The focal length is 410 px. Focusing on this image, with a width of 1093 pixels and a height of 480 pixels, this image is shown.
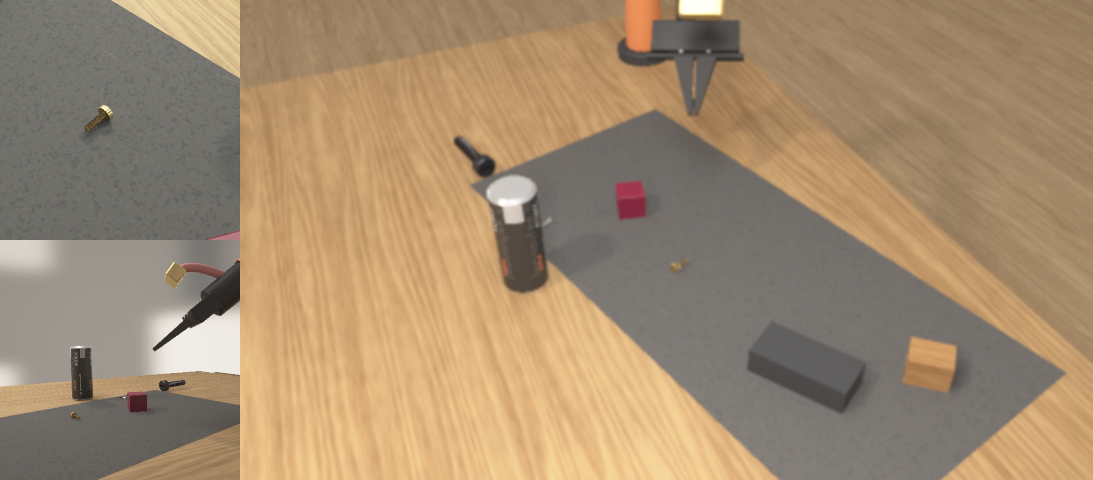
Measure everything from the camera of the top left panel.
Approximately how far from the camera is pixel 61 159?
27.3 cm

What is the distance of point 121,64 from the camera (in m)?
0.331

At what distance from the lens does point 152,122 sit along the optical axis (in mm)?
298

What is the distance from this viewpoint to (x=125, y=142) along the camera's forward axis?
28.6 centimetres

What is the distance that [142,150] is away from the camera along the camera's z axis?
28.3cm

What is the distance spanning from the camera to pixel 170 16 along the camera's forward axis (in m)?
0.372

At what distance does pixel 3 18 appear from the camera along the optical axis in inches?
14.00

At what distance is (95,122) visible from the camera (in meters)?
0.285
